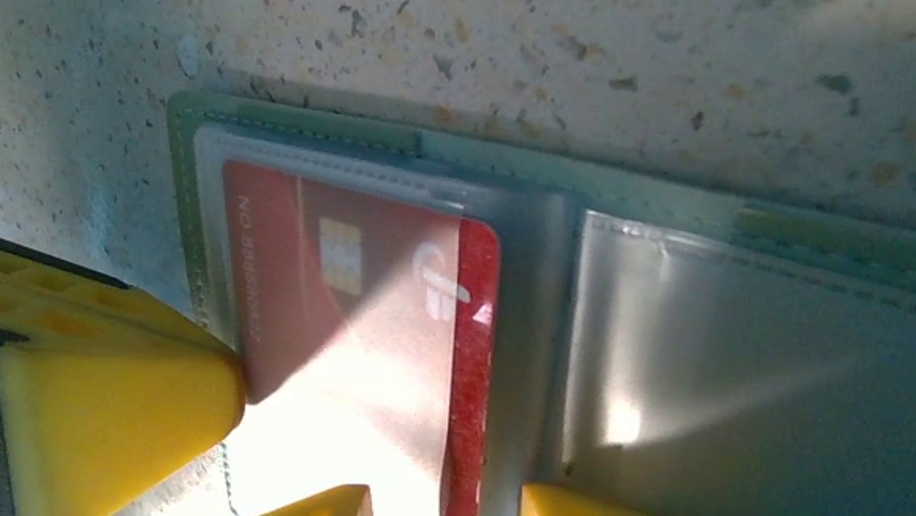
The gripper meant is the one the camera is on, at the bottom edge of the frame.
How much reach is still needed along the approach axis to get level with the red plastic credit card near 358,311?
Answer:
0.6 in
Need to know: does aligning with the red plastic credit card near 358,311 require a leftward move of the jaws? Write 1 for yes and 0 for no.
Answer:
1
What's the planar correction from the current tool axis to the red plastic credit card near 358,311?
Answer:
left: 0.5 in, up: 1.1 in
